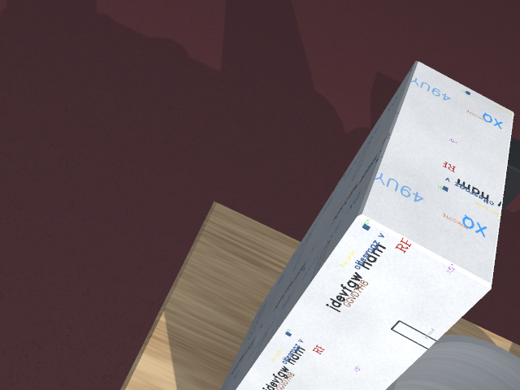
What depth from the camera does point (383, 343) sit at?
200mm

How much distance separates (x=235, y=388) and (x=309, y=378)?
36 millimetres

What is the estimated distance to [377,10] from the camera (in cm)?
265.0

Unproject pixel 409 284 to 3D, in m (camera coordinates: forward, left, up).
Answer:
(0.181, -0.040, -0.024)

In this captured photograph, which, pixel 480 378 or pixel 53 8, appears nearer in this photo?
pixel 480 378

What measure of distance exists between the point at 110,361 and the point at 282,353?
1.164 m

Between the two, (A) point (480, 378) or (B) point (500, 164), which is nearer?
(B) point (500, 164)

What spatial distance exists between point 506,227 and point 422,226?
1.974 m

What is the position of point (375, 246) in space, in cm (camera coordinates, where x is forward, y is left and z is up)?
(17.7, -3.1, -1.4)

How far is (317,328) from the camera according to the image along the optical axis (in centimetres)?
20.6

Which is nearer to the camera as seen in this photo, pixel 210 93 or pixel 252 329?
pixel 252 329

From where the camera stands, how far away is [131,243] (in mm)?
1514

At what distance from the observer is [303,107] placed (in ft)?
6.785

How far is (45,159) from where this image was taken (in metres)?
1.588

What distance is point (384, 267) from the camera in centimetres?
18.1

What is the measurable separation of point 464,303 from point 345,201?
0.054m

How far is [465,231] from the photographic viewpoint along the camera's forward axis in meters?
0.183
